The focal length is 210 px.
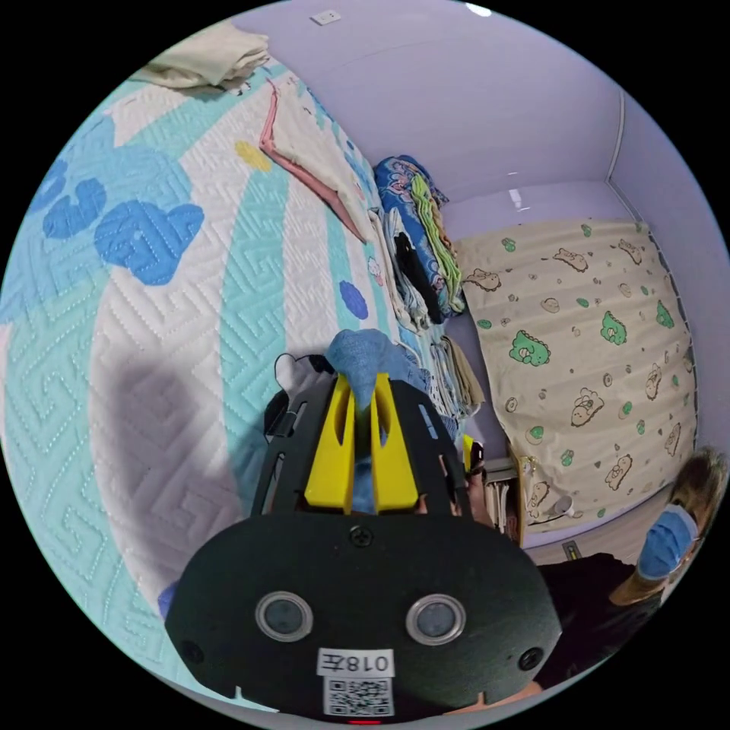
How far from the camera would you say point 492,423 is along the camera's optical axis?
4.652 ft

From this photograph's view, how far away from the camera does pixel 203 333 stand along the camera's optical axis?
135 mm

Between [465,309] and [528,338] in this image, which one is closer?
[528,338]

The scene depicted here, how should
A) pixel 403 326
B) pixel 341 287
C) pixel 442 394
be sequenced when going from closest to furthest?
pixel 341 287 < pixel 403 326 < pixel 442 394

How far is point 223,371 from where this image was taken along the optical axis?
0.481 ft

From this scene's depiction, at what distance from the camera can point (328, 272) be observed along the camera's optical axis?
34.6 cm

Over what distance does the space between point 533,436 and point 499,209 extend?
1998mm

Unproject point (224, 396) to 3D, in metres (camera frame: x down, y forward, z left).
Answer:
(0.019, 0.143, 0.109)

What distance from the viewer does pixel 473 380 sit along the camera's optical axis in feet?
4.127

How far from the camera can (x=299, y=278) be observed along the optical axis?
0.266 m

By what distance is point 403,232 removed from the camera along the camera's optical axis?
2.440ft

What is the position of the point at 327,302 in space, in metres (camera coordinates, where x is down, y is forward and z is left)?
(-0.109, 0.321, 0.062)

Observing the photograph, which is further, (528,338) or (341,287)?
(528,338)

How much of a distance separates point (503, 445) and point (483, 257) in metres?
1.491

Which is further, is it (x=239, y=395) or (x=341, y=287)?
(x=341, y=287)

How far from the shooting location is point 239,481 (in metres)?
0.133

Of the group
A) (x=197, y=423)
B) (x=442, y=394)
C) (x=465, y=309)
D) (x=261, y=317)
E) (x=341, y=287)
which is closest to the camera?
(x=197, y=423)

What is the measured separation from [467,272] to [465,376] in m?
0.913

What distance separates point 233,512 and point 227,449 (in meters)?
0.049

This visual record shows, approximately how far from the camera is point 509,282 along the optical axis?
1.345 m

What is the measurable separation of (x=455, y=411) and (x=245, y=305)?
4.019 ft

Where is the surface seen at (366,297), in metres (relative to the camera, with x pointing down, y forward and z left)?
(-0.171, 0.477, 0.000)

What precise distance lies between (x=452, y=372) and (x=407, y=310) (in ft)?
2.256
